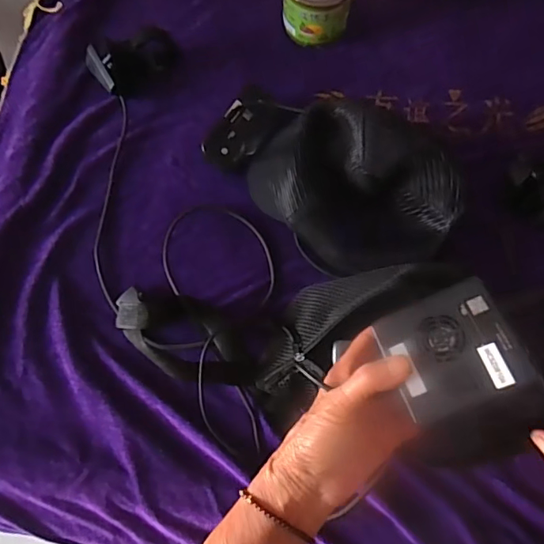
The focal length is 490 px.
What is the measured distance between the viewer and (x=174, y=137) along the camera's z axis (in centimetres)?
57.9

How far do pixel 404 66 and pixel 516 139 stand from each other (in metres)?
0.16

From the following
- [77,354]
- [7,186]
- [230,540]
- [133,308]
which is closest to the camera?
[230,540]

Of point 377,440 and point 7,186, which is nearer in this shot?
point 377,440

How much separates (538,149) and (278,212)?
315 millimetres

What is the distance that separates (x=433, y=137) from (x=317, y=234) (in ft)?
0.48

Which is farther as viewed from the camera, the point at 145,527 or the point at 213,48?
the point at 213,48

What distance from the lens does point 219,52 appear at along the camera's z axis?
607 millimetres

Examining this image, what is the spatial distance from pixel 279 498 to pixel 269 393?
0.17 metres

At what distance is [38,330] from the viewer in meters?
0.51

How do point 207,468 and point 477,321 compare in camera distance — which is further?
point 207,468

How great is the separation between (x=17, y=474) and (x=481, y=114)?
25.04 inches

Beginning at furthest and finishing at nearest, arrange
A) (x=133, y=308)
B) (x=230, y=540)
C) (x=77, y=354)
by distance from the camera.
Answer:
1. (x=77, y=354)
2. (x=133, y=308)
3. (x=230, y=540)

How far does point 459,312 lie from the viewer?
305 millimetres

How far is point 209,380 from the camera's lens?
487mm

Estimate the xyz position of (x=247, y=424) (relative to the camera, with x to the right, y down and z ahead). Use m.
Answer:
(-0.024, 0.149, 0.475)

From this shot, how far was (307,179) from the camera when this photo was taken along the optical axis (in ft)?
1.60

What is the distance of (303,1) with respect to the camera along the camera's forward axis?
0.56m

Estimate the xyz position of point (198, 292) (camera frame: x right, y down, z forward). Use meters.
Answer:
(-0.079, 0.023, 0.523)

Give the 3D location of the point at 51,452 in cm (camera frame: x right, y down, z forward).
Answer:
(-21.7, 17.7, 47.8)

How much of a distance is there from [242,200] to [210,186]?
43mm

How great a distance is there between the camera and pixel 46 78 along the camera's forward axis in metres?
0.60

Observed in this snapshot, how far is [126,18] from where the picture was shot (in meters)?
0.61
